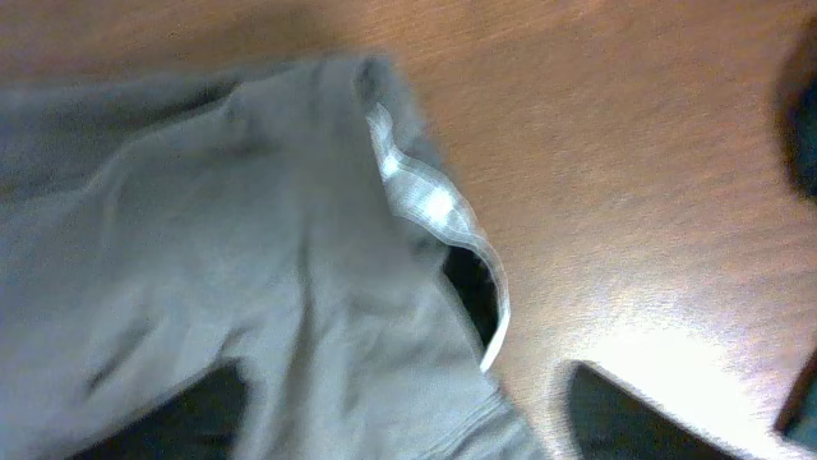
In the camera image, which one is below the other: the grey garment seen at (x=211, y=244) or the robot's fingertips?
In the camera image, the robot's fingertips are below the grey garment seen at (x=211, y=244).
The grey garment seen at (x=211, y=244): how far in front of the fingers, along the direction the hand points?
Roughly 108 millimeters ahead of the tips.
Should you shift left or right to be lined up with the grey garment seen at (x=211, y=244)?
Hmm, left.
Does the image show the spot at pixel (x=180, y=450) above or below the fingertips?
The spot at pixel (x=180, y=450) appears below the fingertips in the image.
